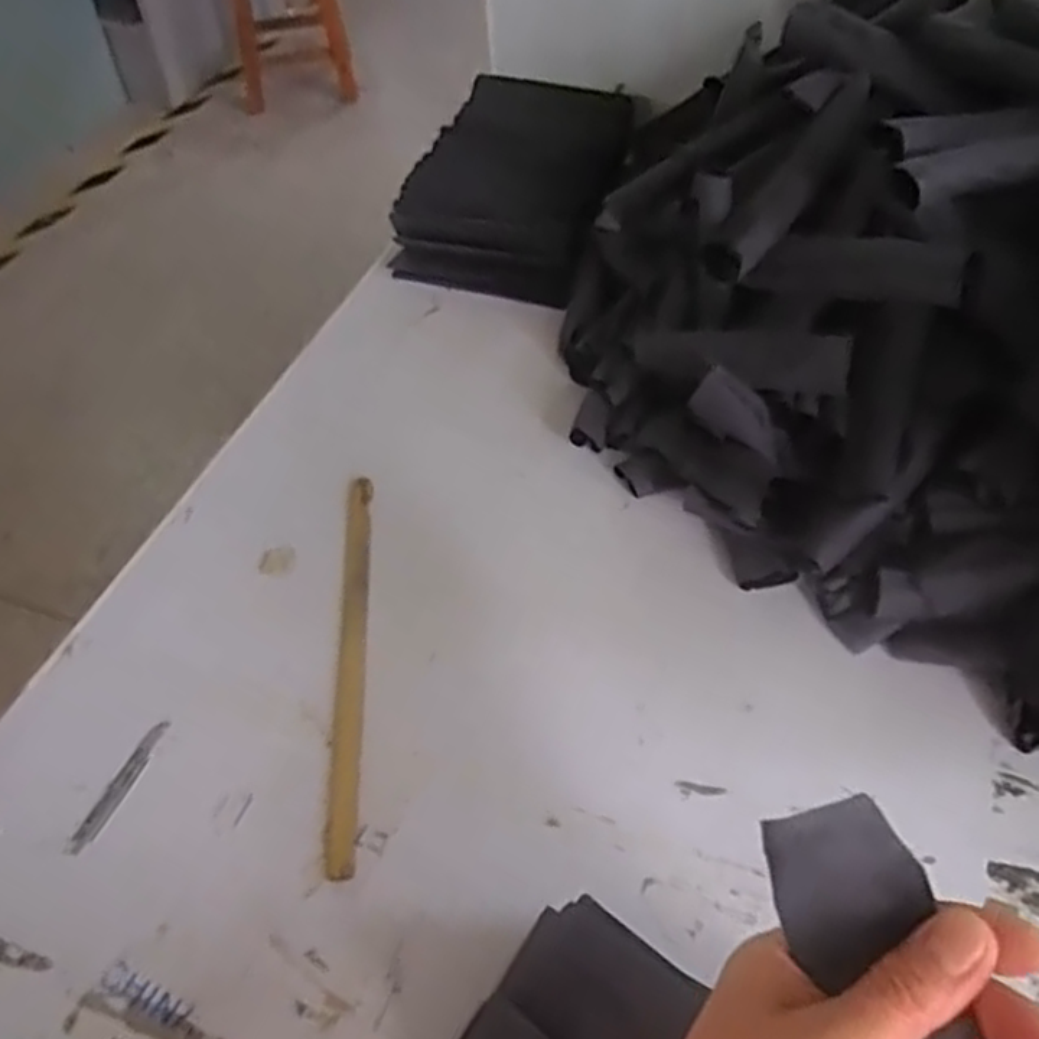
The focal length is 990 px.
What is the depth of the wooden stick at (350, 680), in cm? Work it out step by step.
Edge pixels: (361, 476), (338, 881)
Actual size ≈ 23.5 cm
Size in pixels = √((361 - 338)² + (881 - 476)²) = 406 px
Depth = focal length × actual size / size in pixels = 990 × 23.5 / 406 = 57.3 cm
